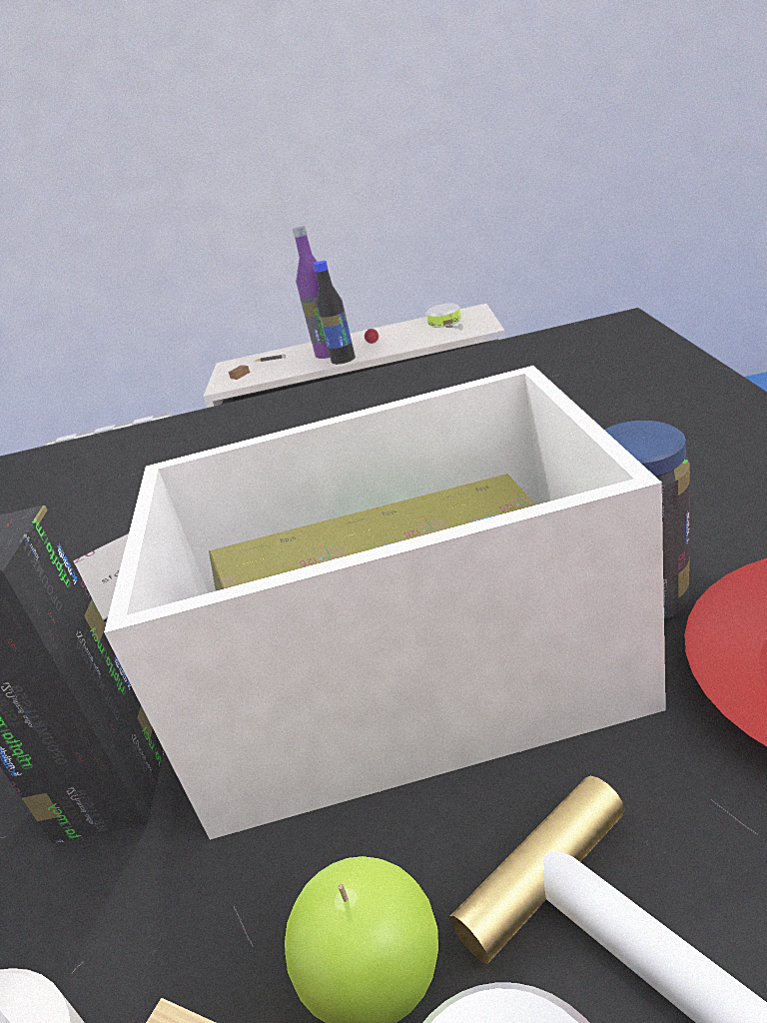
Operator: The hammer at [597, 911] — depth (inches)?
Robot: 14.2
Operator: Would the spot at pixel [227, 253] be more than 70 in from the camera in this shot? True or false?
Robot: True.
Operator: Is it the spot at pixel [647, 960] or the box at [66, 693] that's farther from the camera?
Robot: box at [66, 693]
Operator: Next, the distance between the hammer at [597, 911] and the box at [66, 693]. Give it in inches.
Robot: 12.0
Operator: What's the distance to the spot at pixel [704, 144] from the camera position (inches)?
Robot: 98.4
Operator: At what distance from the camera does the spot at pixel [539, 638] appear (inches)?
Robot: 17.1
